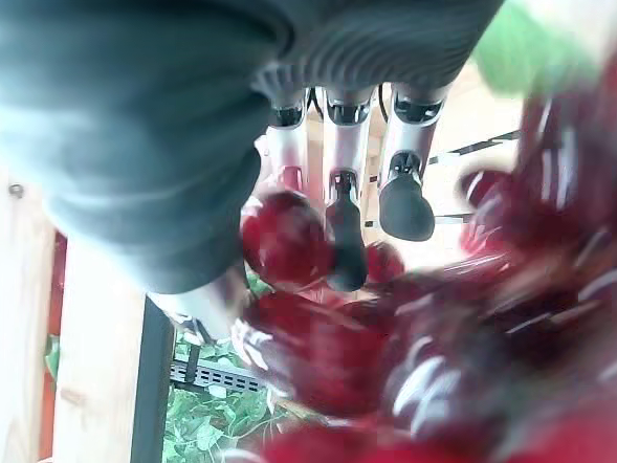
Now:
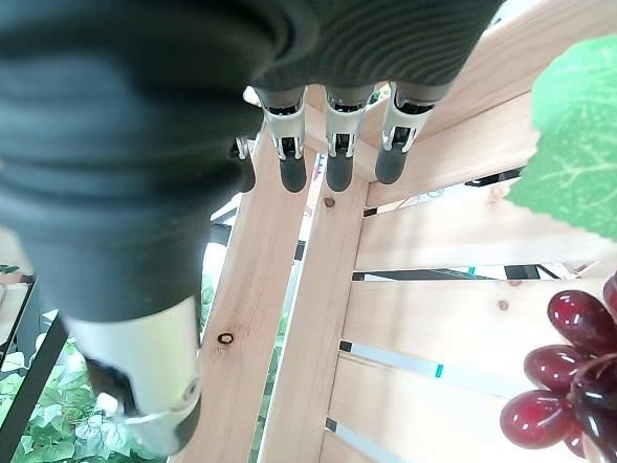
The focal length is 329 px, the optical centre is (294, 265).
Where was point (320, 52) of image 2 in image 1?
on the gripper
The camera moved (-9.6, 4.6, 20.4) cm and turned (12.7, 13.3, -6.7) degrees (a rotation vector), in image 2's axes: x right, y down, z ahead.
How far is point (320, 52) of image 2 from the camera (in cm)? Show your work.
Match in image 1: it moves with the camera, so can't triangulate
Depth by eye: about 7.0 cm
